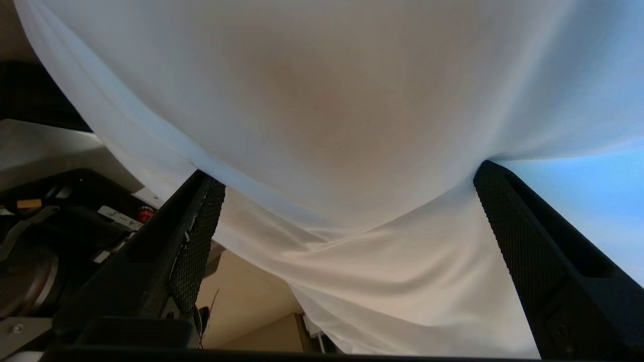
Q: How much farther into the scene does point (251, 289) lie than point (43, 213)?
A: 85.1 cm
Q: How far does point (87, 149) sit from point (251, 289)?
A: 105.2 cm
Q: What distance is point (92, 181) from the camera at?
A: 45.0 cm
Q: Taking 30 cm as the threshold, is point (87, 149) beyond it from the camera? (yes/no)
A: Yes
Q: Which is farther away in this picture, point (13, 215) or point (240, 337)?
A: Point (240, 337)
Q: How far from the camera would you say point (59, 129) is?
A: 37.8 cm
